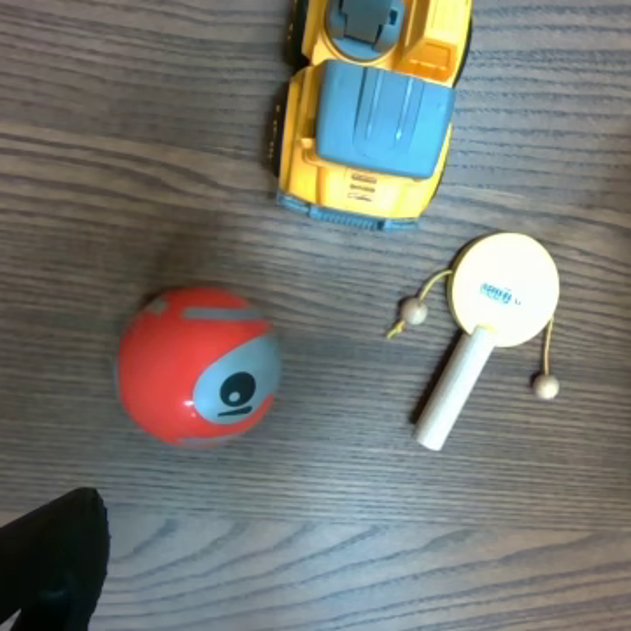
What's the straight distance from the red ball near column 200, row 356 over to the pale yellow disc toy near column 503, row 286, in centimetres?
13.0
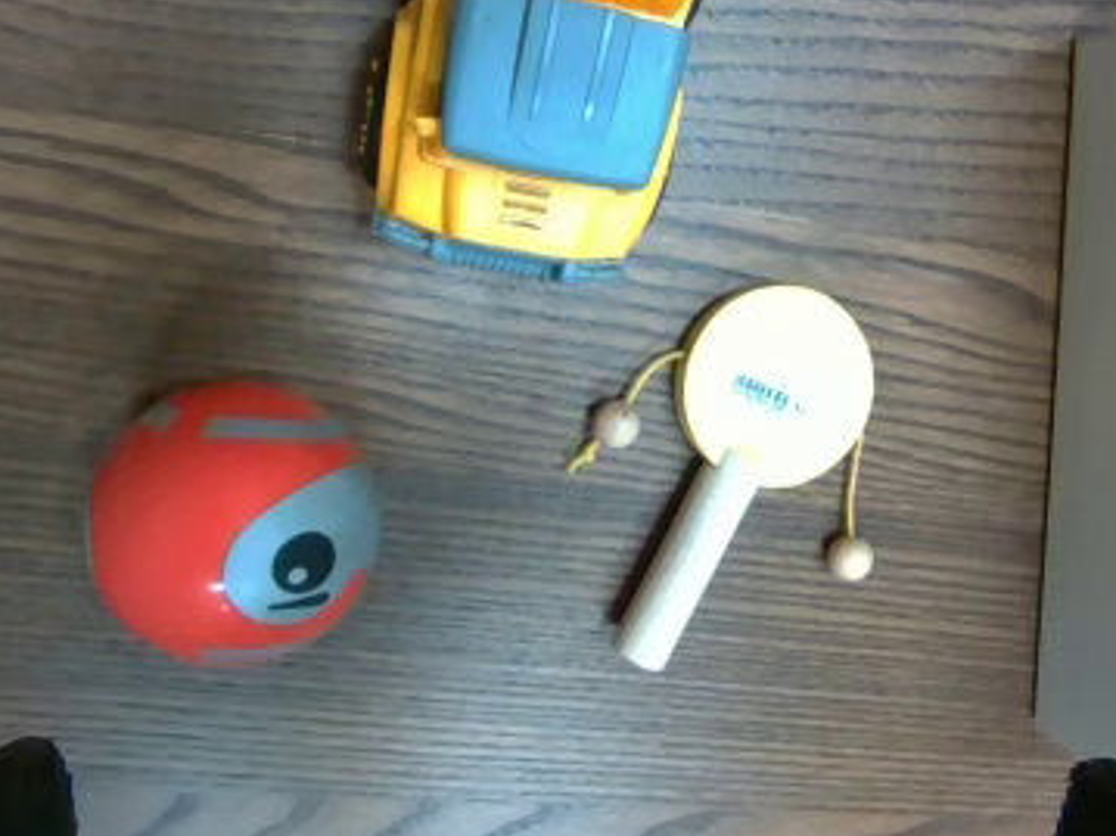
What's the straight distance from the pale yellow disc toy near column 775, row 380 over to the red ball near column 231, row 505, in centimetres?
13.1
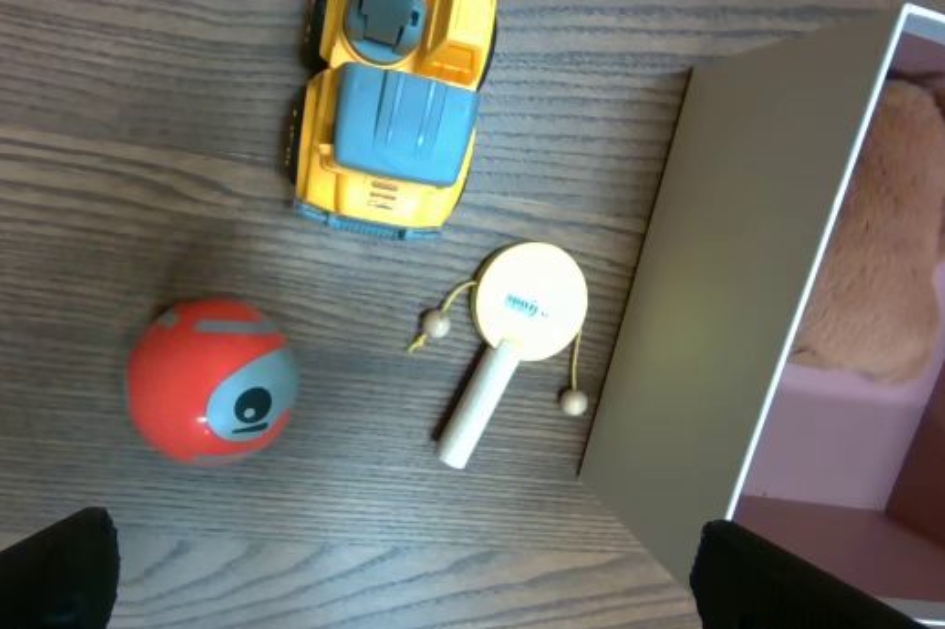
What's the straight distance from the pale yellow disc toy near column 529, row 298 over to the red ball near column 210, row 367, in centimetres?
13.1
